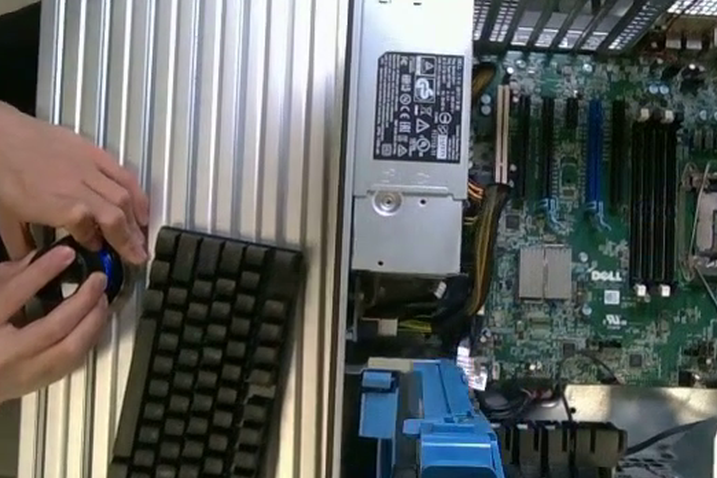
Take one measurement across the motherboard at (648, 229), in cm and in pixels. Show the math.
True span ≈ 28.7 cm
Edge pixels: (648, 57), (648, 385)
Span in pixels = 385 - 57 = 328 px
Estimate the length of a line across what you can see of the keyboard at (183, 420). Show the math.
True span ≈ 12.0 cm
Edge pixels: (123, 408), (267, 437)
Span in pixels = √((267 - 123)² + (437 - 408)²) = 147 px
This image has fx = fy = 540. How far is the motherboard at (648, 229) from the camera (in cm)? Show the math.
Depth = focal length × true span / span in pixels = 540 × 28.7 / 328 = 47.2 cm
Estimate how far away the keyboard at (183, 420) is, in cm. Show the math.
Depth = focal length × true span / span in pixels = 540 × 12.0 / 147 = 44.1 cm
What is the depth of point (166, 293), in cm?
44.7
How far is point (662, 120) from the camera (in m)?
0.457
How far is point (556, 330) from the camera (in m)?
0.461
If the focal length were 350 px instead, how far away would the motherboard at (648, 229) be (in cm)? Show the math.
Depth = focal length × true span / span in pixels = 350 × 28.7 / 328 = 30.6 cm
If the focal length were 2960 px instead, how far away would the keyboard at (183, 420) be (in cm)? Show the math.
Depth = focal length × true span / span in pixels = 2960 × 12.0 / 147 = 241.6 cm
